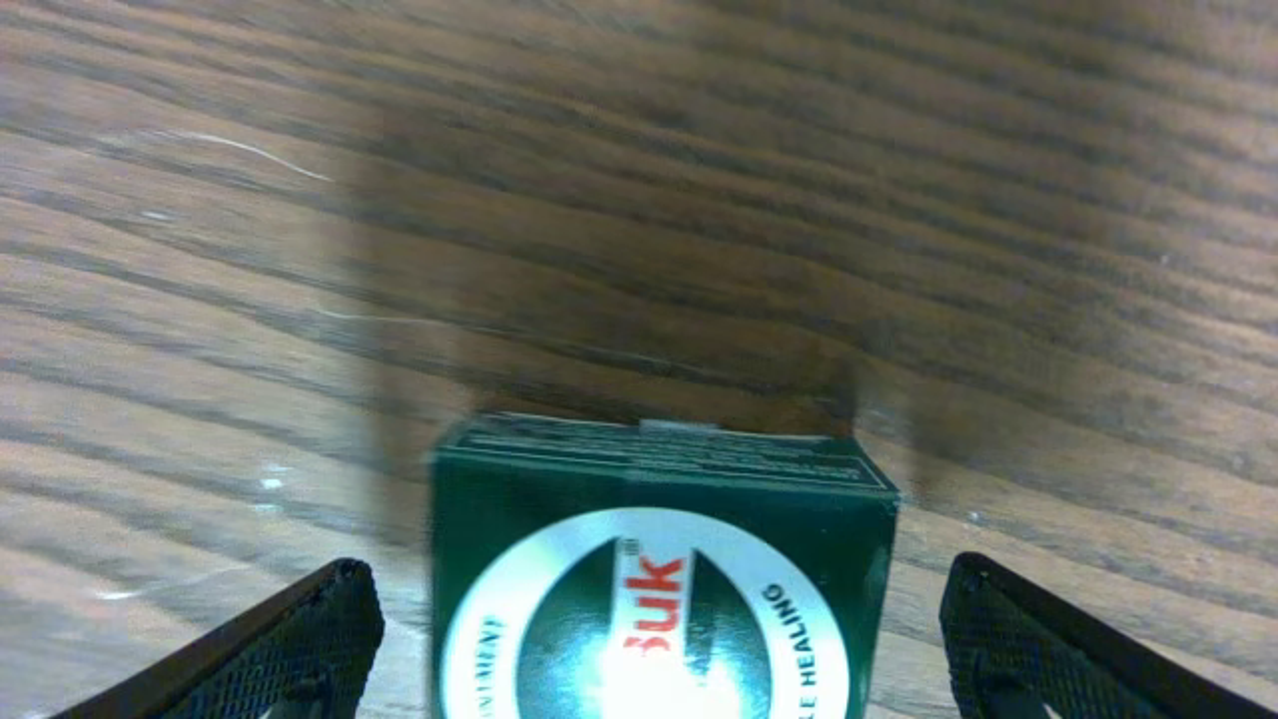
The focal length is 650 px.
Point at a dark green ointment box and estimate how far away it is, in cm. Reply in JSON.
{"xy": [663, 552], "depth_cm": 8.4}
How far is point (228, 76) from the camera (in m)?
0.10
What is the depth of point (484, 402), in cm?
10.7
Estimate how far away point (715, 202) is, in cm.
10.0
